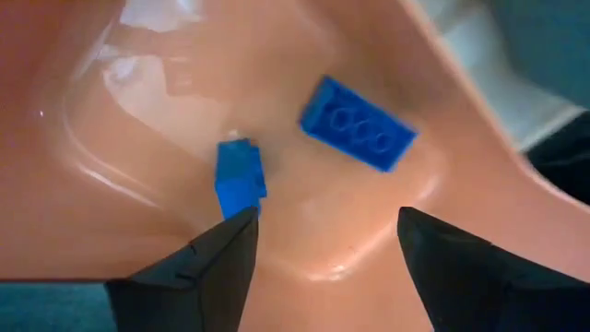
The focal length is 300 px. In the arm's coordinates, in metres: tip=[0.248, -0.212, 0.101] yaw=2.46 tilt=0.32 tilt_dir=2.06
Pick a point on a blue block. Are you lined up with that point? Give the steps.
Blue block: at (345, 121)
Spot straight below the gripper: (272, 137)
Offset right in the picture ≈ 0.037 m
Offset up in the picture ≈ 0.015 m
Picture right, in the arm's axes = (cos(yaw), sin(yaw)) = (cos(2.46), sin(2.46)) = (-0.777, 0.630)
Picture up, in the arm's axes = (-sin(yaw), cos(yaw)) = (-0.630, -0.777)
Move = offset right · picture right + offset up · picture up = 0.037 · (-0.777, 0.630) + 0.015 · (-0.630, -0.777) = (-0.038, 0.012) m
New position = tip + move = (0.248, -0.212) + (-0.038, 0.012) = (0.210, -0.200) m
Length of the move = √((-0.038)² + 0.012²) = 0.040 m
Lined up (within 0.02 m)? 0.040 ≥ 0.02, so no
